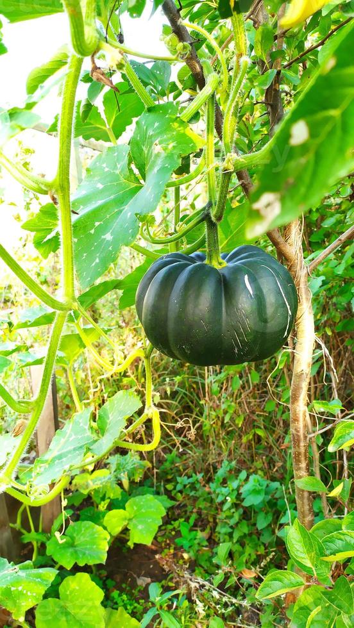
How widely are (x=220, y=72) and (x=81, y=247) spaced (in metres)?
0.41

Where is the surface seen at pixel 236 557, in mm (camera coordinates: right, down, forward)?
(206, 840, 1568)

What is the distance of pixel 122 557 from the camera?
177 centimetres

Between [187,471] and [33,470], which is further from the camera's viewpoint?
[187,471]

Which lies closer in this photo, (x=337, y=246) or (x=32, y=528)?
(x=337, y=246)

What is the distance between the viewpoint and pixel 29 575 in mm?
1012

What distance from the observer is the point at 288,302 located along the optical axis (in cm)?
60

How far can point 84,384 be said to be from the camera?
2.14m

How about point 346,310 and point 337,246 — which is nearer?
point 337,246

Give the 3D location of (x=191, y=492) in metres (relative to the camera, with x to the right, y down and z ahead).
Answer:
(0.06, 0.75, 1.91)

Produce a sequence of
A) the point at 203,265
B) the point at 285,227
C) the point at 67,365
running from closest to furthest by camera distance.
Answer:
the point at 203,265 < the point at 285,227 < the point at 67,365

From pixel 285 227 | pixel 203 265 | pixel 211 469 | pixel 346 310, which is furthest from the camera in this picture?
pixel 211 469

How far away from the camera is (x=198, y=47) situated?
0.68m

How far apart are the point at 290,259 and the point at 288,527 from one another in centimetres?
45

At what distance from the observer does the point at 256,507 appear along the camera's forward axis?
1609mm

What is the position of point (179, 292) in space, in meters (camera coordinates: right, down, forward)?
(0.00, -0.03, 0.59)

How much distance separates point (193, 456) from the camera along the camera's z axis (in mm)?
1985

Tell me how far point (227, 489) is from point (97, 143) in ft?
6.49

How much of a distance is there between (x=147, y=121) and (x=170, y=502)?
163 centimetres

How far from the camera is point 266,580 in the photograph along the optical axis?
2.13 ft

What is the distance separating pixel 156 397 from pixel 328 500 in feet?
2.70

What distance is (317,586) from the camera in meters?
0.62

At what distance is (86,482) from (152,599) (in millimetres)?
445
